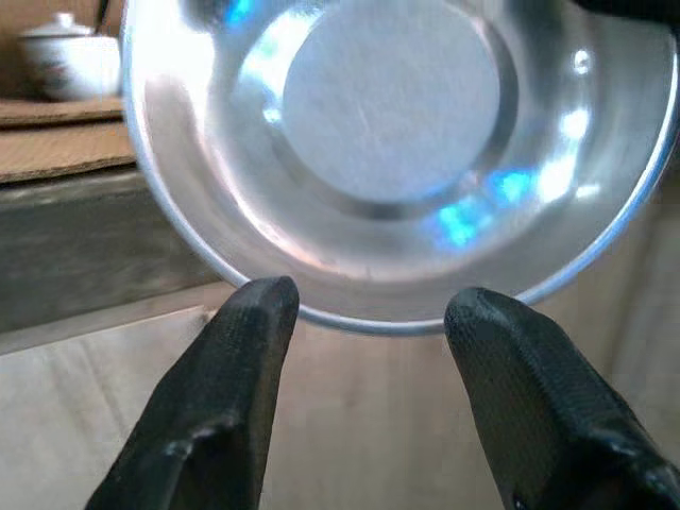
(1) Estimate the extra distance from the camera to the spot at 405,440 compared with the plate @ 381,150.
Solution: That's about 292 mm.
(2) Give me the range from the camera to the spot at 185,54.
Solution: 152 mm from the camera.
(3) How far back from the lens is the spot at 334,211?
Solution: Estimated at 165 mm.
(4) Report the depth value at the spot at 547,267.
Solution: 146 mm.
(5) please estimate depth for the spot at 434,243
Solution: That's 161 mm.
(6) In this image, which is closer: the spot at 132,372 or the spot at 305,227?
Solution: It looks like the spot at 305,227 is nearer.
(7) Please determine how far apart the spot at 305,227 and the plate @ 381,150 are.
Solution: About 41 mm.
